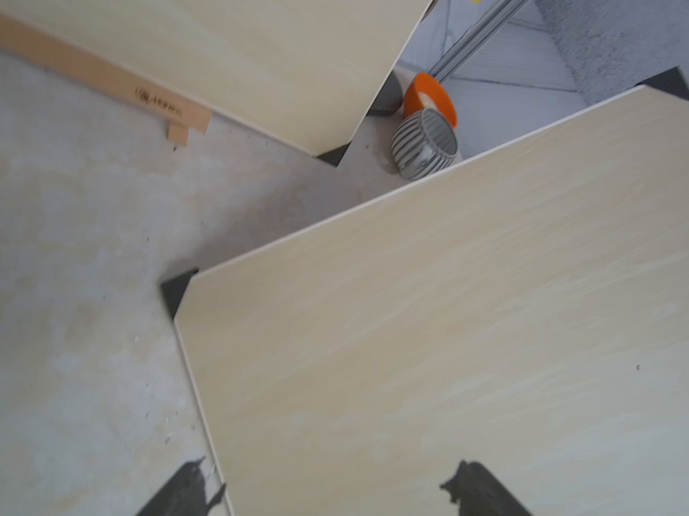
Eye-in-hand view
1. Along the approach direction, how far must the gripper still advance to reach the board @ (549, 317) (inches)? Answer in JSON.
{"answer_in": 5.3}
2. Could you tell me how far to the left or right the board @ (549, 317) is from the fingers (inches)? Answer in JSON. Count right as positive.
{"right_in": 5.9}
